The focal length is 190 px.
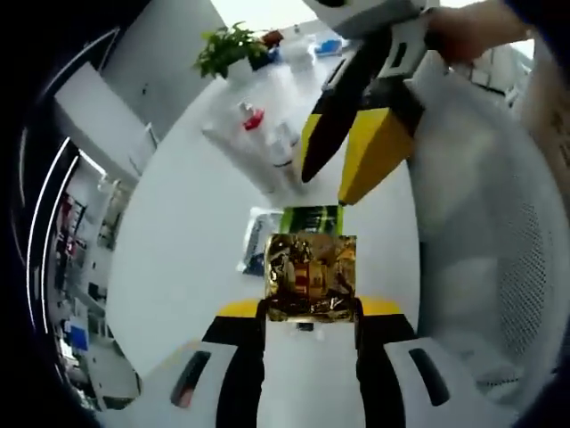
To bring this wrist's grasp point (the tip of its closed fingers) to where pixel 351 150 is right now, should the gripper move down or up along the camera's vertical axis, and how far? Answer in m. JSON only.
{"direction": "up", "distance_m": 0.082}

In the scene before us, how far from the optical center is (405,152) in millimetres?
76

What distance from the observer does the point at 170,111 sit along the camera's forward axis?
2.022 m

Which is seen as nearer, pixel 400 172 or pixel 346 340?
pixel 346 340

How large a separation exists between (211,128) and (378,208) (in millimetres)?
243

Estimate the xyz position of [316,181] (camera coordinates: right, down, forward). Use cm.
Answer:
(2.2, -6.4, 31.5)

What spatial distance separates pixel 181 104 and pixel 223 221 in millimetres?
2892

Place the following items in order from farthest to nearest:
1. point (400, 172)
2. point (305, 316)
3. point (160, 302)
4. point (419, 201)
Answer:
point (160, 302), point (400, 172), point (419, 201), point (305, 316)

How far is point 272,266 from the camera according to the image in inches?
5.20

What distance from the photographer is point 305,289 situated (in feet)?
0.410

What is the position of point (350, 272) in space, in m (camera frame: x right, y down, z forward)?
(0.033, 0.037, 0.126)

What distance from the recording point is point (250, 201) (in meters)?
0.347

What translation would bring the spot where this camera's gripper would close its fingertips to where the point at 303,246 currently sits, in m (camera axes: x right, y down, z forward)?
(0.002, -0.031, 0.008)

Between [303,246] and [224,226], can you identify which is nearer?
[303,246]

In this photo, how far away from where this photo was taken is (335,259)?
0.129 m

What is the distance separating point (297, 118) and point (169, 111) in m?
2.968

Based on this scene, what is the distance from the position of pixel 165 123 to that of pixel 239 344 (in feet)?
11.386

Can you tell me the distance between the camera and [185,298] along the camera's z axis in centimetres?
30.7

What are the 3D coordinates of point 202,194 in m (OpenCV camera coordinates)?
(-0.249, -0.061, 0.416)

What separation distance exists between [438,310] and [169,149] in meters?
1.084

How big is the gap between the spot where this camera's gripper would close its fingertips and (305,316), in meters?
0.019

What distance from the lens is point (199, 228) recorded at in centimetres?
36.9

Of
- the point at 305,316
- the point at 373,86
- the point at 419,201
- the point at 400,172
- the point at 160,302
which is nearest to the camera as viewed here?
the point at 373,86

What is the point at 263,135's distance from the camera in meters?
0.251

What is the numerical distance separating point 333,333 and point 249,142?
0.900 ft

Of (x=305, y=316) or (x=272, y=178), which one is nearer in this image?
(x=305, y=316)

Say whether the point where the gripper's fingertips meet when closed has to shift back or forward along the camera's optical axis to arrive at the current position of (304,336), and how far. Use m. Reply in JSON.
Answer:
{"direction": "forward", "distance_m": 0.095}
